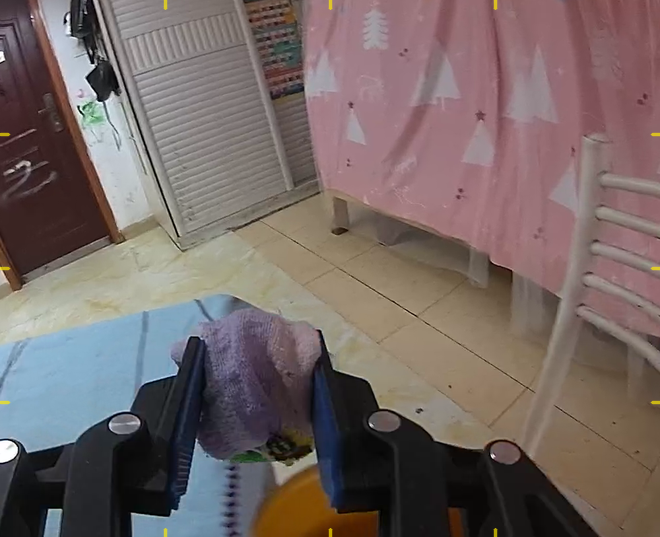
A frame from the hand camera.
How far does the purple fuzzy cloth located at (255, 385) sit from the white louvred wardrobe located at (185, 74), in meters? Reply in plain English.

My estimate is 2.18 metres.

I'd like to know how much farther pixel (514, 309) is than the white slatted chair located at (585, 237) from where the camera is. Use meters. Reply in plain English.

Depth difference is 0.86 metres.

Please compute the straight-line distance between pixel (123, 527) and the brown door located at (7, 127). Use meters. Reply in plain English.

About 2.83 metres.

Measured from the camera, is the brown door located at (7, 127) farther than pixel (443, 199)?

yep

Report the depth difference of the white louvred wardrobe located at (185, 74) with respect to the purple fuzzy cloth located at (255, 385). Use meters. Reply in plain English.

1.77 metres, approximately.

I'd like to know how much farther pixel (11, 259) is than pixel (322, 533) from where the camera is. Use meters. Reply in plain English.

About 1.77 metres further away.

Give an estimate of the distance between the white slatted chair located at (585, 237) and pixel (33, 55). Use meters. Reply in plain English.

2.84 metres or so.

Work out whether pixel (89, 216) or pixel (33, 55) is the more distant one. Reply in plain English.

Pixel (89, 216) is deeper.

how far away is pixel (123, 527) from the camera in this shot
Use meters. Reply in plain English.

About 0.05 metres.

